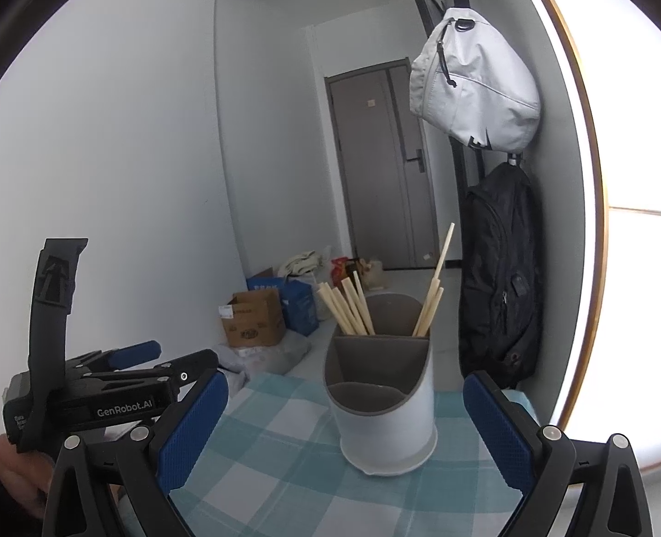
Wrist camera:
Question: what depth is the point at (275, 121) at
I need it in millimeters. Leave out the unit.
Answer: 1835

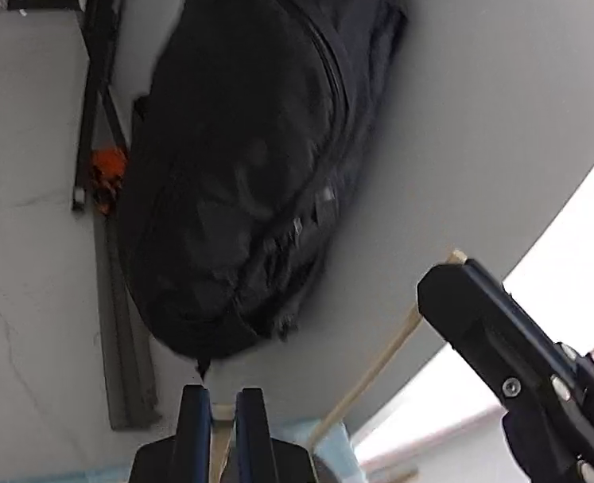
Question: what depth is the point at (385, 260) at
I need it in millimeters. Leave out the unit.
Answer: 444

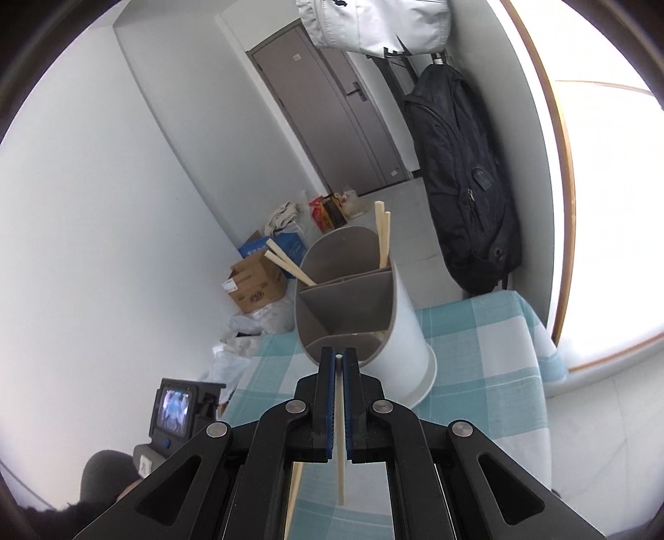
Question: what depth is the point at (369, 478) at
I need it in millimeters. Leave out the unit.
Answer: 203

